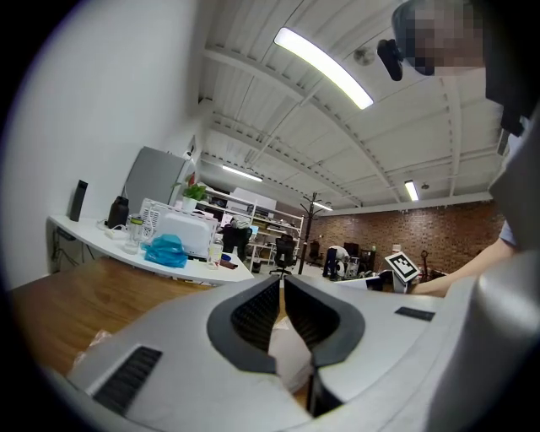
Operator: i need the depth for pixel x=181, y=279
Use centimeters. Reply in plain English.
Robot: Pixel x=181, y=279 appears at a camera distance of 39.3cm.
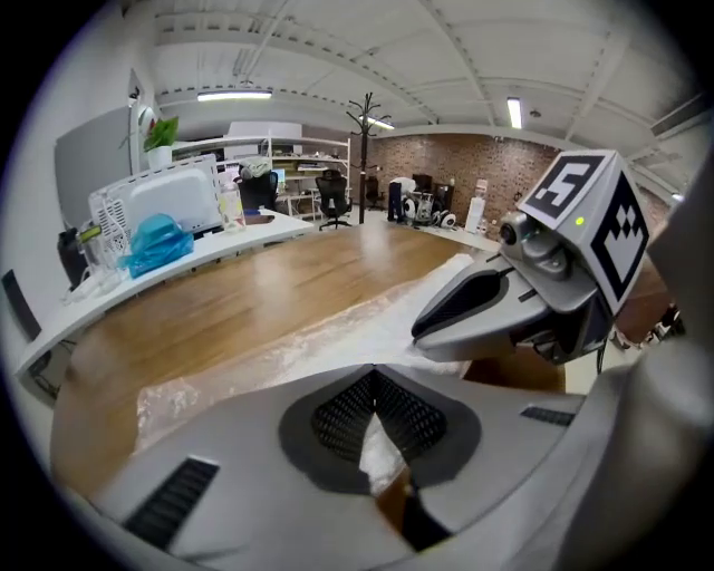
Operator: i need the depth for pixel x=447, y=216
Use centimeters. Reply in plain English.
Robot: Pixel x=447, y=216 appears at a camera distance of 347.2cm.
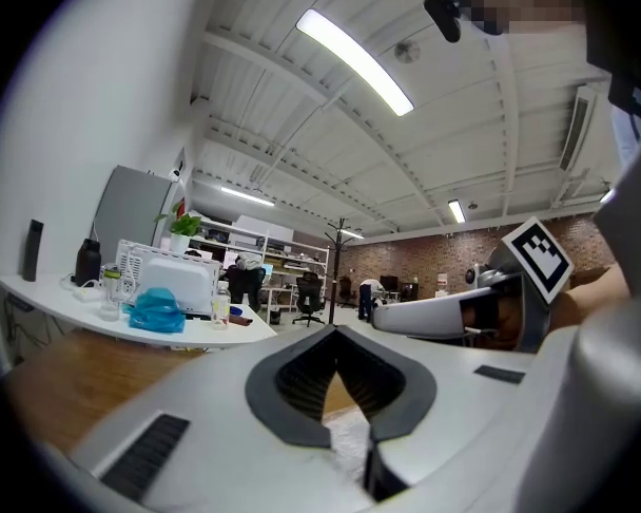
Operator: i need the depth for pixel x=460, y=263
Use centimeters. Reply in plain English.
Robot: Pixel x=460, y=263 appears at a camera distance of 299.0cm.
